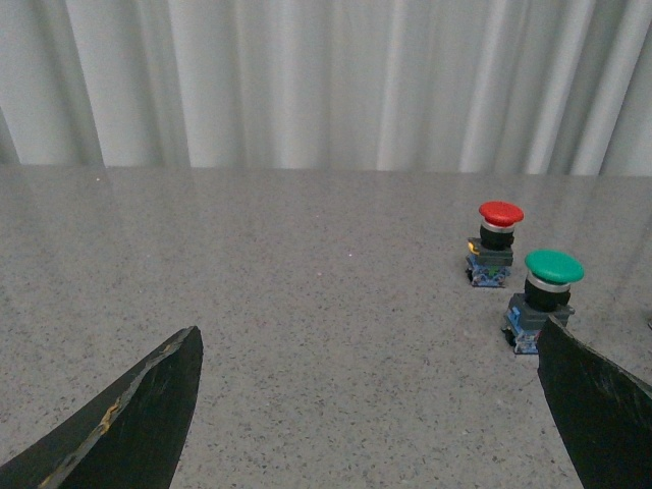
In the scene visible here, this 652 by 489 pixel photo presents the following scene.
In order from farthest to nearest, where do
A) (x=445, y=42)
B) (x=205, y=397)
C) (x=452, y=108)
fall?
1. (x=452, y=108)
2. (x=445, y=42)
3. (x=205, y=397)

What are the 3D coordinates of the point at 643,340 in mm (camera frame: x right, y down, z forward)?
(257, 73, 326)

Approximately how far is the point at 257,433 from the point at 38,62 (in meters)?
0.685

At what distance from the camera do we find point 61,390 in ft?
0.902

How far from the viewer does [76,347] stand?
0.311m

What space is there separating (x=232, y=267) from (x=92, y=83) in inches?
17.17

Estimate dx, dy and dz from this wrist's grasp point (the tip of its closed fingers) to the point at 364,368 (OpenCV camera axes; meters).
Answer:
(0.019, 0.064, 0.194)

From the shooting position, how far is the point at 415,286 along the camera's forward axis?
15.27 inches

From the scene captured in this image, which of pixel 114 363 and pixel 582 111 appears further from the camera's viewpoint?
pixel 582 111

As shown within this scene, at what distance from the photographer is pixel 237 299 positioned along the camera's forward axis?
36.8 cm

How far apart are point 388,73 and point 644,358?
0.486 metres

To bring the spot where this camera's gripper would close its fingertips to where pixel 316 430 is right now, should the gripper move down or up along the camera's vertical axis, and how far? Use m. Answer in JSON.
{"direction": "down", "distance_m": 0.090}

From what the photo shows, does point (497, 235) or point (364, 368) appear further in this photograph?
point (497, 235)

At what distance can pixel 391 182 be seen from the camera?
63.7 centimetres

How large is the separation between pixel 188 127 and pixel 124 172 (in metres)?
0.132

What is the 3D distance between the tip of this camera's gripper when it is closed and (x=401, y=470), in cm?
16.7

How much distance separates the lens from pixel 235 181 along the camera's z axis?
63.5cm

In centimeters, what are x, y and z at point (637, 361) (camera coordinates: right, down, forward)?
(23.7, 8.4, 30.7)

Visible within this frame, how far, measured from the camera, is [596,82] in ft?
2.068

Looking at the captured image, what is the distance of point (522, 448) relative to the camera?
0.241 meters

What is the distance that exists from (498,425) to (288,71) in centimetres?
54.8

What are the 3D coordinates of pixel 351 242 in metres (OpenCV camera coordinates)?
(0.030, -0.009, 0.462)

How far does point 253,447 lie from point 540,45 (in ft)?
2.209

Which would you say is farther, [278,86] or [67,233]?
[278,86]

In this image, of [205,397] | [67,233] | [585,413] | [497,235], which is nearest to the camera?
[585,413]

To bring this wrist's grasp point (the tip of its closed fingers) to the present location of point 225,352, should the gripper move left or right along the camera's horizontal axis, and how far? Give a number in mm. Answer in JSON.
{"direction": "left", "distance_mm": 85}

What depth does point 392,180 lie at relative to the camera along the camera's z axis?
0.646m
